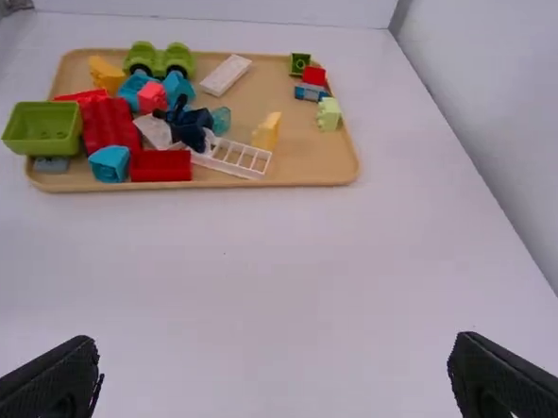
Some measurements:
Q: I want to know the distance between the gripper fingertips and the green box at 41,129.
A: Around 42.5 centimeters to the green box at 41,129.
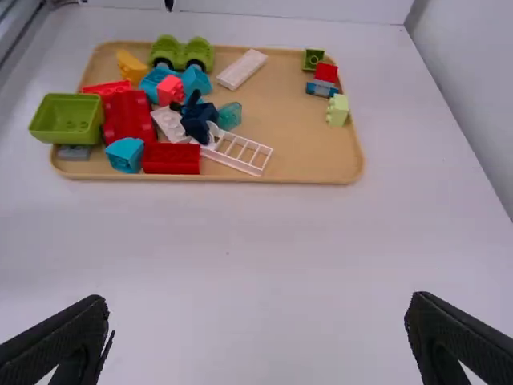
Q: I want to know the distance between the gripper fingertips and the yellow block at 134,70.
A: Around 42.7 centimeters to the yellow block at 134,70.
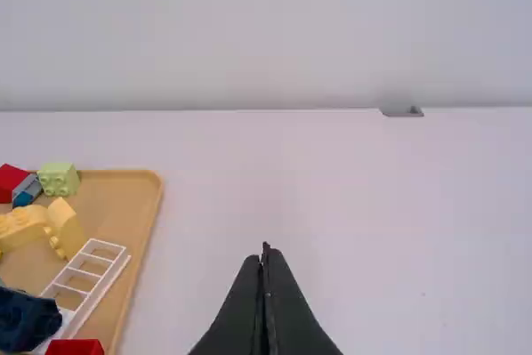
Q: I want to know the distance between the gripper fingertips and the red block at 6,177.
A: Around 39.2 centimeters to the red block at 6,177.
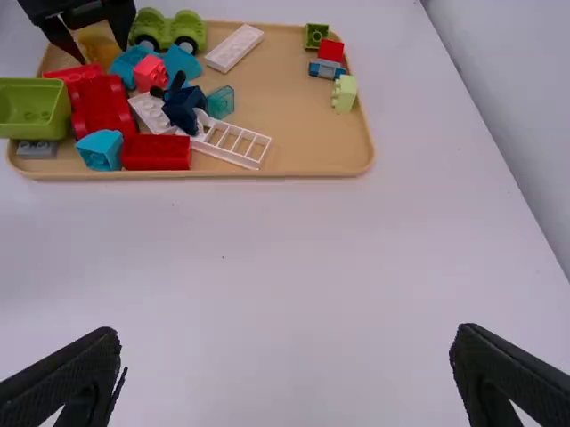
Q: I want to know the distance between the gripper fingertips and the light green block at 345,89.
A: Around 37.4 centimeters to the light green block at 345,89.
